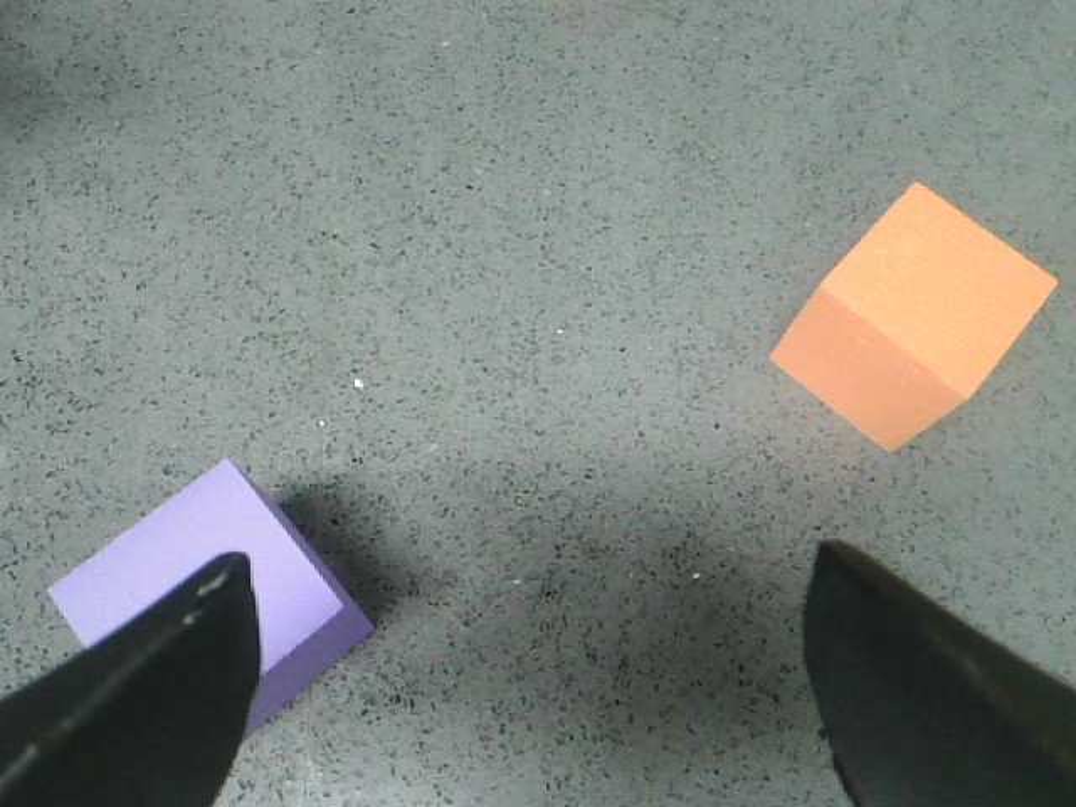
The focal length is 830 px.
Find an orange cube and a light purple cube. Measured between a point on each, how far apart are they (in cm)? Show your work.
Orange cube: at (928, 301), depth ≈ 28.2 cm
Light purple cube: at (311, 622), depth ≈ 23.7 cm
Difference across the image ≈ 21.9 cm
Depth difference = 28.2 - 23.7 = 4.5 cm
Distance = sqrt(difference across the image^2 + depth difference^2) = sqrt(21.9^2 + 4.5^2) = 22.4 cm
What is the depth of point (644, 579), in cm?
30.5
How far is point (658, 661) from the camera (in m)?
0.294
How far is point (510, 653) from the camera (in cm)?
29.4
